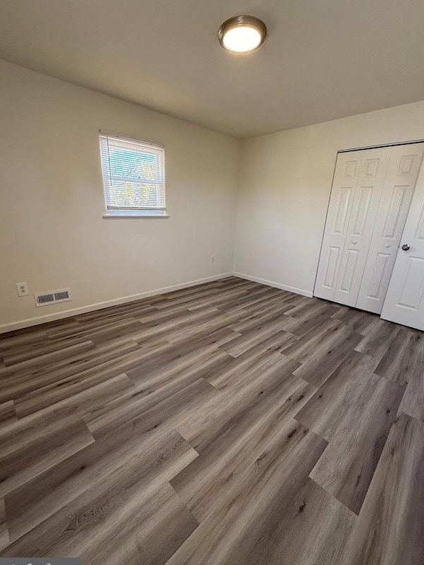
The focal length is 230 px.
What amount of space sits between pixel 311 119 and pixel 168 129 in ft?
6.44

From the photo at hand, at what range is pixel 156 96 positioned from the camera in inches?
106

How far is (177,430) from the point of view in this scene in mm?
1446

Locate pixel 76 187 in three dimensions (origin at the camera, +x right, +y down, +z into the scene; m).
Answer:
(-1.54, -1.07, 2.65)

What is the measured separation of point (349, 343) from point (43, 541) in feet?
8.86

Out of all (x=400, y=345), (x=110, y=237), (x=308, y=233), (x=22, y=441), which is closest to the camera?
(x=22, y=441)

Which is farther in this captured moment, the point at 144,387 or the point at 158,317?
the point at 158,317

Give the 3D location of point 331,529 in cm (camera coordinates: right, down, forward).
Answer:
(53, 109, 102)

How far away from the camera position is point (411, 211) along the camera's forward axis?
9.08ft

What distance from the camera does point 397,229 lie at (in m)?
2.97

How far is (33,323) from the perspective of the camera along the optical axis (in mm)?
2615

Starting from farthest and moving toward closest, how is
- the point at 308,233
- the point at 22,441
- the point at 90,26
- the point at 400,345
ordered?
1. the point at 308,233
2. the point at 400,345
3. the point at 90,26
4. the point at 22,441

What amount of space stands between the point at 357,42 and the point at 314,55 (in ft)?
0.98

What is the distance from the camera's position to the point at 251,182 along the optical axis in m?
4.36

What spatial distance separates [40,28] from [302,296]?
409cm

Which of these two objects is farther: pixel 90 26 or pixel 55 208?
pixel 55 208

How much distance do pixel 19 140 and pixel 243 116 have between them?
8.63 ft

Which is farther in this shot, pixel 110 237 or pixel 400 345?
pixel 110 237

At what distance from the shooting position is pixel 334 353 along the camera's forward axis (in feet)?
7.57

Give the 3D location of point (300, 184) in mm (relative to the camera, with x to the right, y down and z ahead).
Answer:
(1388, -1547, 3743)

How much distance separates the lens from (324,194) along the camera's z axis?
3.52 meters

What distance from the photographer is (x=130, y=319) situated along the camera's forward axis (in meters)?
2.88

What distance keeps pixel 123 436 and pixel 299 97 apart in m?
3.53
